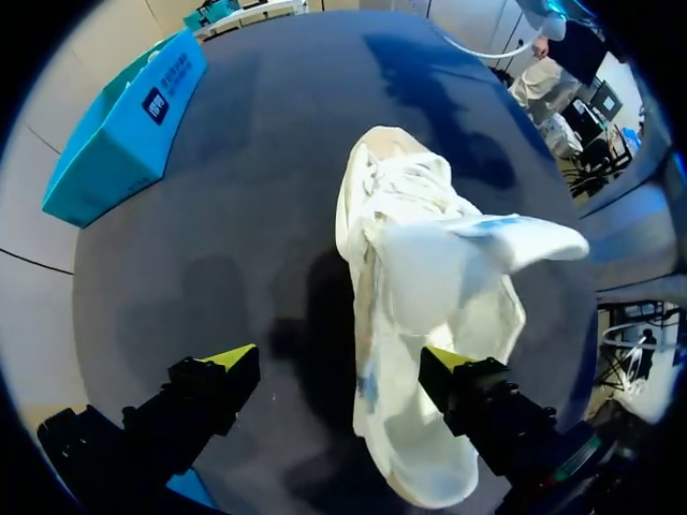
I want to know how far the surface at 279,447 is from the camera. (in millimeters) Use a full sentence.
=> The camera sees the surface at 279,447 at a depth of 167 millimeters.
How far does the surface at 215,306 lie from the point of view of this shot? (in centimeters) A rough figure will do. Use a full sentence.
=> In camera coordinates, the surface at 215,306 has a depth of 20 centimeters.
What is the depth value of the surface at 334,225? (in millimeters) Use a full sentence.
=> The distance from the camera to the surface at 334,225 is 212 millimeters.
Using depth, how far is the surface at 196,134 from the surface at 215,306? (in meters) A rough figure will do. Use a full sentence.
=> Going straight from the surface at 196,134 to the surface at 215,306 covers 0.26 meters.
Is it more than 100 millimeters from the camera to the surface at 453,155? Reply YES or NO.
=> YES.
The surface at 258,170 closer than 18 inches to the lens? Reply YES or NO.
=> YES.
